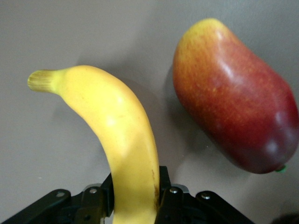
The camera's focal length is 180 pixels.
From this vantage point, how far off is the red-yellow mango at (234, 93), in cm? 11.2 centimeters
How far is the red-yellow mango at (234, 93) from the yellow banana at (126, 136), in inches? 2.9 inches
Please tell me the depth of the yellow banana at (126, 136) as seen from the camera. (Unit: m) 0.114 meters
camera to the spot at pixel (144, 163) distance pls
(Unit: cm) 11.7 centimeters
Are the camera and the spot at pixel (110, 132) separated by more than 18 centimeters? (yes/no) no
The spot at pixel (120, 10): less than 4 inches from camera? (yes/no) no
